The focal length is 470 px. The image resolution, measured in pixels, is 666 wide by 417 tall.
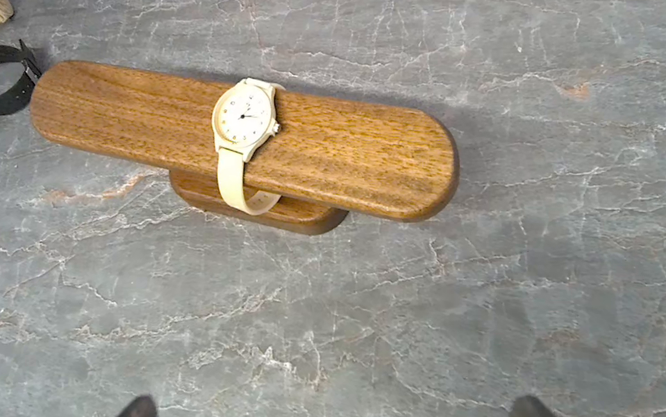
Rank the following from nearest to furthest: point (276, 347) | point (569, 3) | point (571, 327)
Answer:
point (571, 327), point (276, 347), point (569, 3)

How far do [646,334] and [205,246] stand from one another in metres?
0.253

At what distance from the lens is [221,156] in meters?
0.229

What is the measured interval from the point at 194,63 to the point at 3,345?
0.747ft

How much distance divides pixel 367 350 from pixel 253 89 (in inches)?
5.72

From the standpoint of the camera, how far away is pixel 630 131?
0.282 metres

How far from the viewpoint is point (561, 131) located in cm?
29.1

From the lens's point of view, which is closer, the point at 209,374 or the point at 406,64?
the point at 209,374

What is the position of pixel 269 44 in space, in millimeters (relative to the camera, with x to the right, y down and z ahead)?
(-51, -125, 368)

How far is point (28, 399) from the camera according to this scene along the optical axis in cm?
29.3

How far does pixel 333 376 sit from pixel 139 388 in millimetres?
116

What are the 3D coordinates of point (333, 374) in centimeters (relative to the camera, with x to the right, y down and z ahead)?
(0.0, 8.3, 26.5)

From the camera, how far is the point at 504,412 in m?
0.242

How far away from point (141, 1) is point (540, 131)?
1.189 ft

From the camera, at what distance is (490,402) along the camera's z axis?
0.245m

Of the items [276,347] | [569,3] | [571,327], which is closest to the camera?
[571,327]

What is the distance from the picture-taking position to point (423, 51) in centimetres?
33.5

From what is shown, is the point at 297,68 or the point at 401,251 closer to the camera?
the point at 401,251

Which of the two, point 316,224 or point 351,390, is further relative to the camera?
point 316,224

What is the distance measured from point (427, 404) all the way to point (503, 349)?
0.048 m

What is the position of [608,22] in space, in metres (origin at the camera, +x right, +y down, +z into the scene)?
(0.190, -0.120, 0.313)

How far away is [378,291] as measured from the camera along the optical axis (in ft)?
0.908

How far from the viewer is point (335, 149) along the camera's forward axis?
22.1cm
